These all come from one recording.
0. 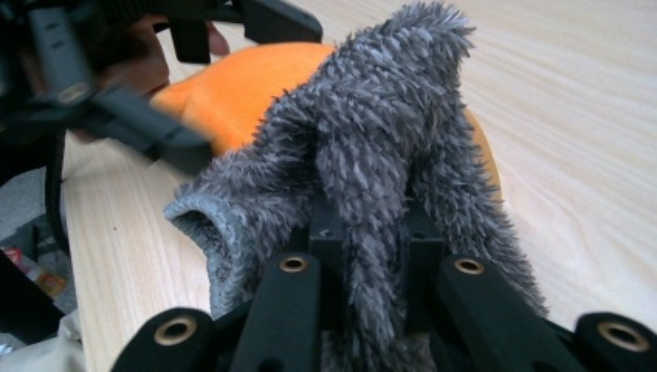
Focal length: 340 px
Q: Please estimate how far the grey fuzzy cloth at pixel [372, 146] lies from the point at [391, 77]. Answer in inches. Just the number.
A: 0.7
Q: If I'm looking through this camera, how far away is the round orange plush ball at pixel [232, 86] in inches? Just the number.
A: 5.0
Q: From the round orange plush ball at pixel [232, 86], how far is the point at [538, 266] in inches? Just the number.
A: 6.6
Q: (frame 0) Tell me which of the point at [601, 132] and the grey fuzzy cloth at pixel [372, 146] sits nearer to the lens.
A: grey fuzzy cloth at pixel [372, 146]
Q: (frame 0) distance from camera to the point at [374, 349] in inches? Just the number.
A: 2.8
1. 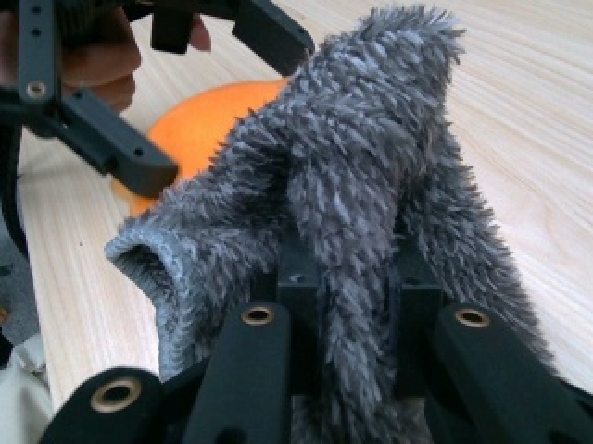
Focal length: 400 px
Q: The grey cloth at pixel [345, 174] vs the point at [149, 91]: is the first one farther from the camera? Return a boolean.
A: false
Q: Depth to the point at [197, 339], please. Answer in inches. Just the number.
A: 3.5
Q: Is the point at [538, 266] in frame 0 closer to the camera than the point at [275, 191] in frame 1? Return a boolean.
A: false
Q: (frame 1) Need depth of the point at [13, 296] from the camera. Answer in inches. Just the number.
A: 45.7
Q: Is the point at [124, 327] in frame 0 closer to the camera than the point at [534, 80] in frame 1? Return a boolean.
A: true
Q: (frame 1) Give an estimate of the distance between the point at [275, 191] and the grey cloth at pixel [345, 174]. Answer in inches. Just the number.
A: 0.8
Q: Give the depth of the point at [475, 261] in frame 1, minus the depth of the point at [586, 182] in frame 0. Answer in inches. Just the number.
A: -3.9
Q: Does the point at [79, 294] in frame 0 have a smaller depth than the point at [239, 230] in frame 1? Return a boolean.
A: false
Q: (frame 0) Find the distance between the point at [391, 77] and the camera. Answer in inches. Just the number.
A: 3.2
